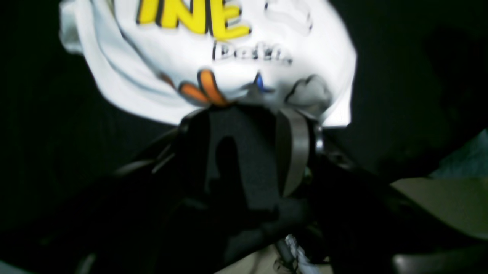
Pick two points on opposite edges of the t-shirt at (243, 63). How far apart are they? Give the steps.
Actual size ≈ 29.5 cm
Endpoints: (87, 63), (355, 63)
Size in pixels = 355 - 87 = 268 px
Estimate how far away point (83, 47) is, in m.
0.210
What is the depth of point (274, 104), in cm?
18.4
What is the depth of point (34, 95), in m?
0.217
